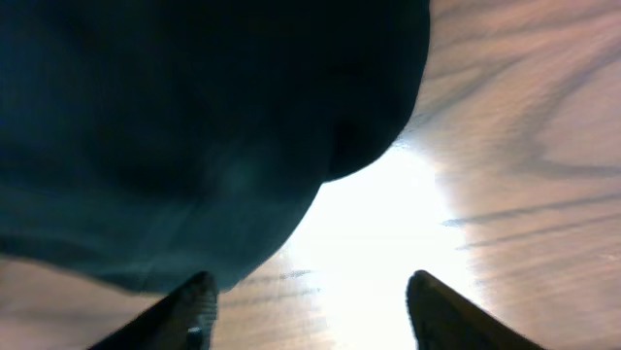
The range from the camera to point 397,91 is 0.133 m.
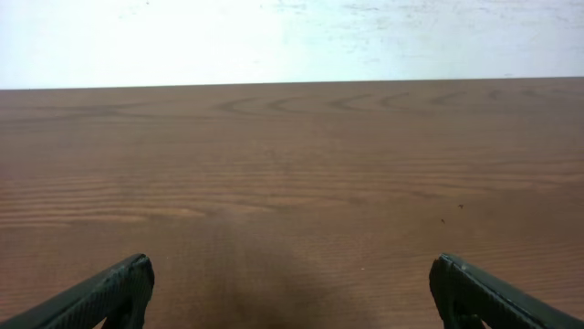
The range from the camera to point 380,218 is 0.324 m.
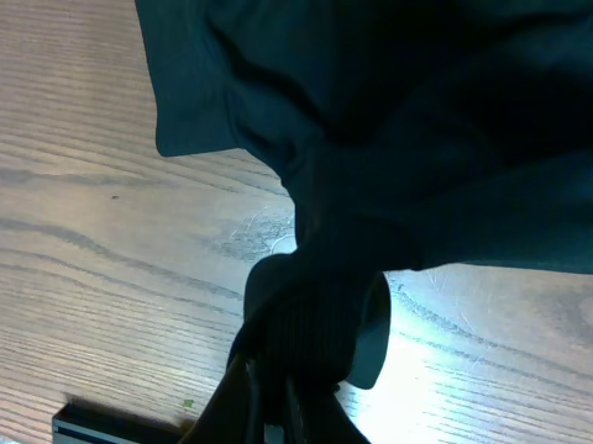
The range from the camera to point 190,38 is 0.248 m.
